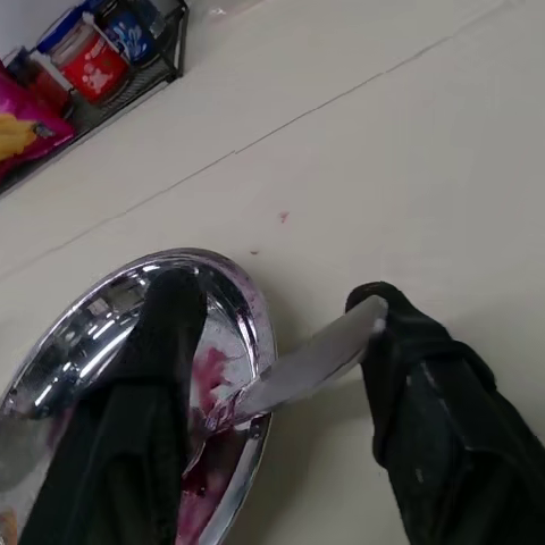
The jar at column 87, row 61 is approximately 5.3 centimetres in width.
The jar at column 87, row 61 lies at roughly 43.3 centimetres from the camera.
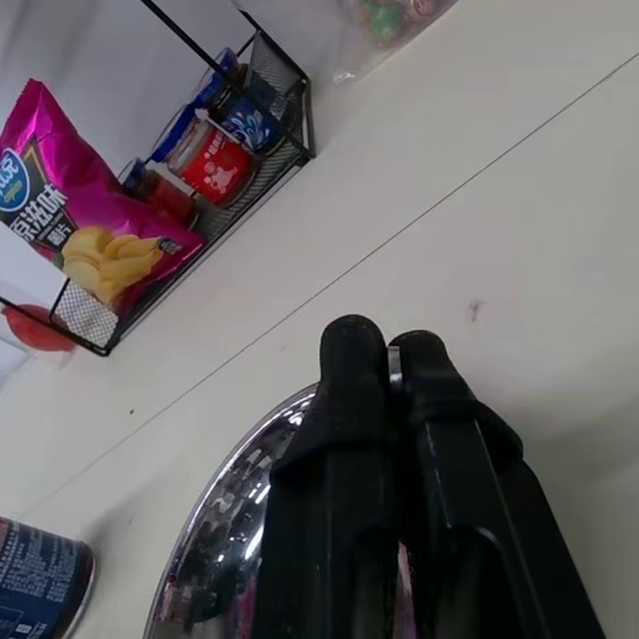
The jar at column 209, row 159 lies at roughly 45.0 centimetres from the camera.
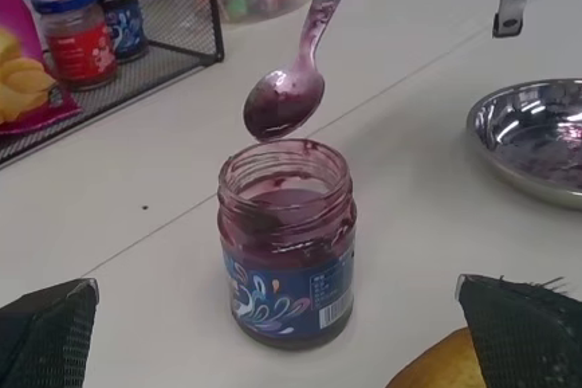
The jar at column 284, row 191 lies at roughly 22.0 centimetres from the camera.
